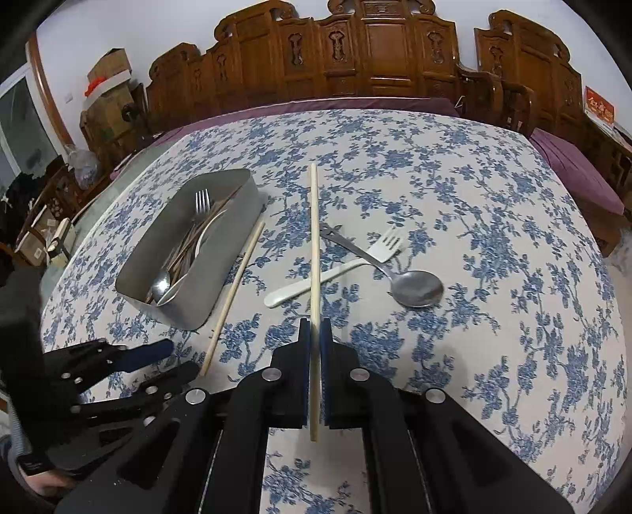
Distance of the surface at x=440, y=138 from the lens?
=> 38.6 cm.
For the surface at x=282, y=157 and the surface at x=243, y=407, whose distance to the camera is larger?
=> The surface at x=282, y=157.
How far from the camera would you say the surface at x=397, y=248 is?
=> 24.0 cm.
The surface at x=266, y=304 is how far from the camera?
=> 22.5 cm.
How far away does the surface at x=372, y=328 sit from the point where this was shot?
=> 19.8 cm.
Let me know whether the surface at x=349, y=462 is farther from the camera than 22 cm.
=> No.
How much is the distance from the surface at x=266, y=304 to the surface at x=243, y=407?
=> 16.4 cm.
